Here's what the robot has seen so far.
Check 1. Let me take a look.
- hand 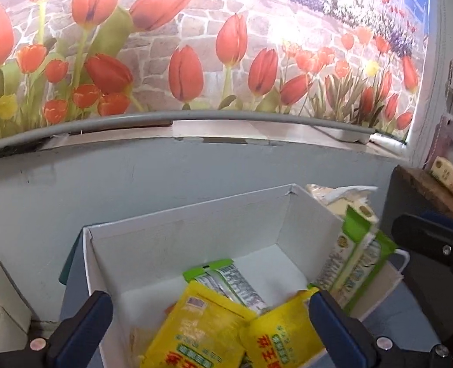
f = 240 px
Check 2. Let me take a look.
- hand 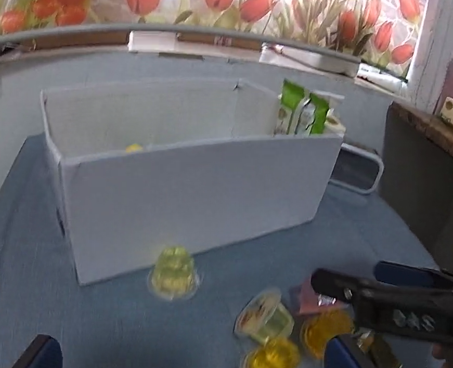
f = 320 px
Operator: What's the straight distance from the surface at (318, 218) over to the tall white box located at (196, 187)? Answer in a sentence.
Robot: I get 208 mm.
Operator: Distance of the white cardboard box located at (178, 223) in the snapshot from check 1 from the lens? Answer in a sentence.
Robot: I'd estimate 264 mm.
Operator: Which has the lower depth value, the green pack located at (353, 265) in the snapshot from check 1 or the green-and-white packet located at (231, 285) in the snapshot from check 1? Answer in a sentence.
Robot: The green pack is the nearer one.
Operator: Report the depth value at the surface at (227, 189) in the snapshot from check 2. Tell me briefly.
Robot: 276 mm or so.
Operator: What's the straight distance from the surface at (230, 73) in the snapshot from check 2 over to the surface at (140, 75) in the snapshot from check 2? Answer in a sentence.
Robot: That's roughly 177 mm.
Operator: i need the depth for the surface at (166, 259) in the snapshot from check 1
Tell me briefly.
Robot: About 281 mm.
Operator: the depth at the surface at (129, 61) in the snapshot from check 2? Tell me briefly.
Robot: 561 mm.
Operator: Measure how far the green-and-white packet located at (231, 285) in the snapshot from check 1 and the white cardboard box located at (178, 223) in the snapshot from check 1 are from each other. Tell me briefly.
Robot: Around 109 mm.
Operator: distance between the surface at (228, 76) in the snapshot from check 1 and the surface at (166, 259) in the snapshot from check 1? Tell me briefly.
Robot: Roughly 323 mm.
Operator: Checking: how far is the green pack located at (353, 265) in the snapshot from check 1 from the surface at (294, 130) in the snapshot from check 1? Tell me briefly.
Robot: Straight line: 434 mm.
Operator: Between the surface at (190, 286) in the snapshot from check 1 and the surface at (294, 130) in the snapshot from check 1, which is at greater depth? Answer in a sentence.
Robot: The surface at (294, 130) in the snapshot from check 1 is the more distant one.
